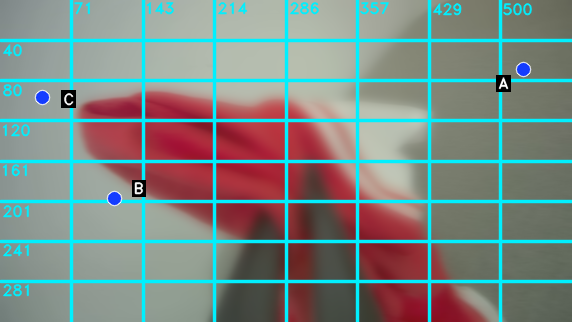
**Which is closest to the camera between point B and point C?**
Point C

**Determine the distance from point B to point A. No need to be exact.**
About 63 cm

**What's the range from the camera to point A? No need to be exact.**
About 28 cm

